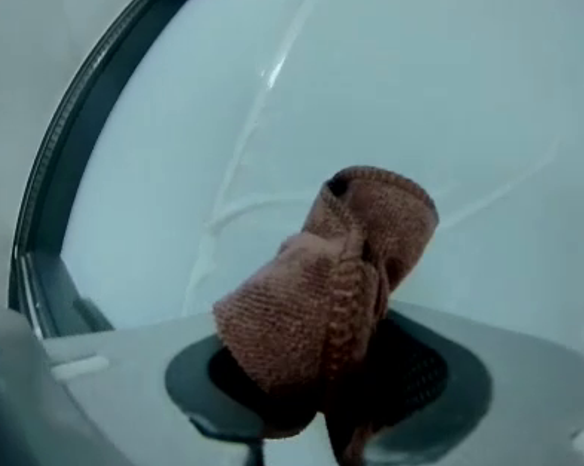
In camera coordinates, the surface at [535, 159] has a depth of 9 cm.
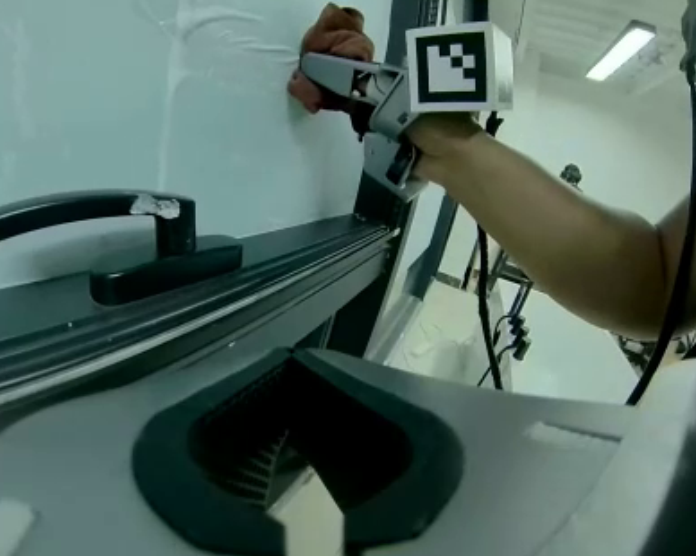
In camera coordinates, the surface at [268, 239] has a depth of 29 cm.
